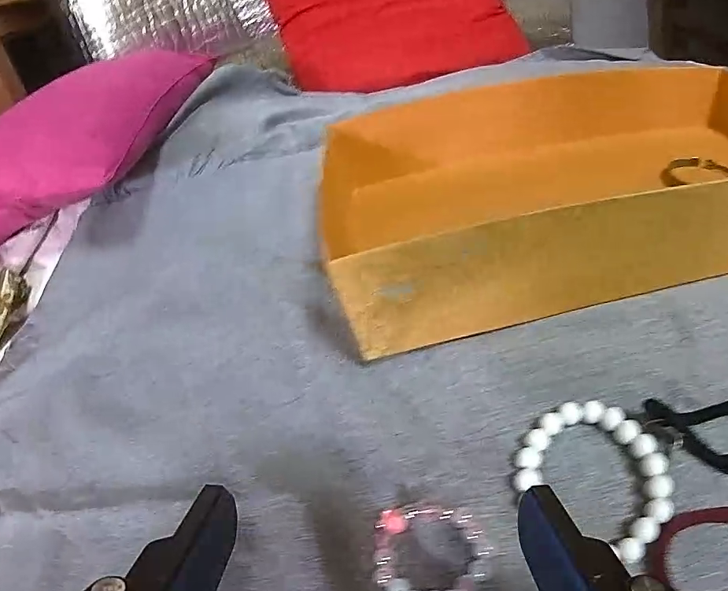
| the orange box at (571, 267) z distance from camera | 8 inches |
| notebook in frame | N |
